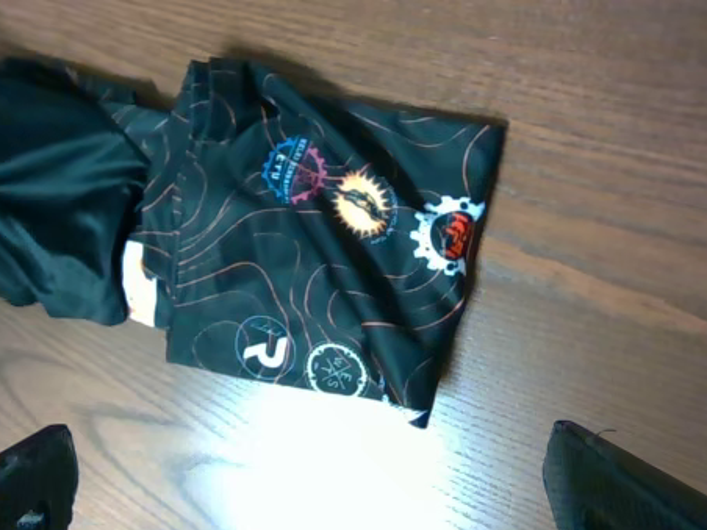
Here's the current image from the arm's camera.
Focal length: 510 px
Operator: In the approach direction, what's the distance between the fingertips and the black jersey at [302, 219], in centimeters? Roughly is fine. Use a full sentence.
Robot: Looking down the gripper's axis, the fingertips are behind the black jersey by 23 cm.
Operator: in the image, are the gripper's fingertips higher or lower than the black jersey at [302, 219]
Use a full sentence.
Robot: In the image, the gripper's fingertips appear lower than the black jersey at [302, 219].
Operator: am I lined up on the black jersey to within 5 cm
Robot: yes
